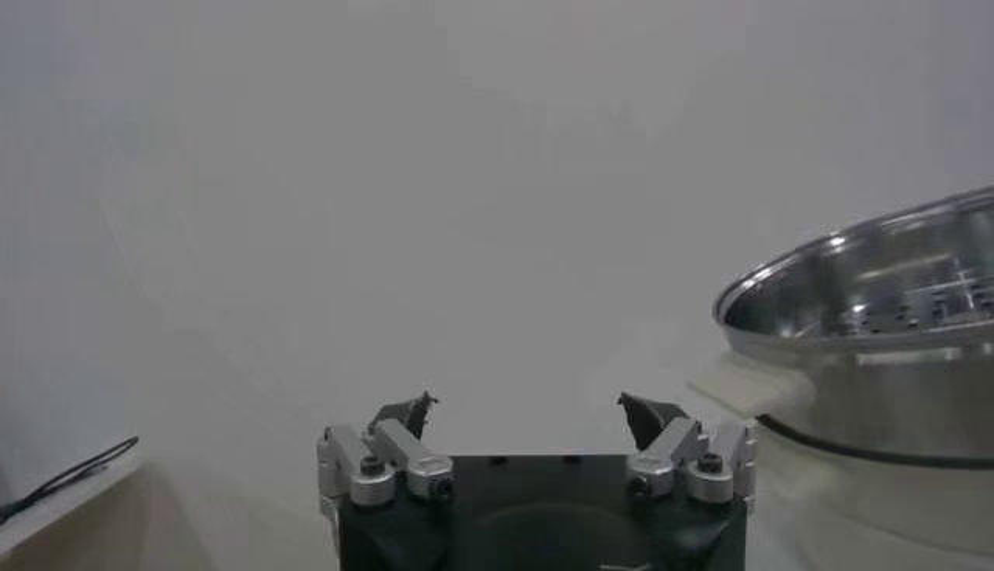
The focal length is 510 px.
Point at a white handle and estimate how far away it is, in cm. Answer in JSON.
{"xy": [754, 387], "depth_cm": 30.9}
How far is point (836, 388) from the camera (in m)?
0.277
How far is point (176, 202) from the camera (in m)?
0.605
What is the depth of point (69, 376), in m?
0.631
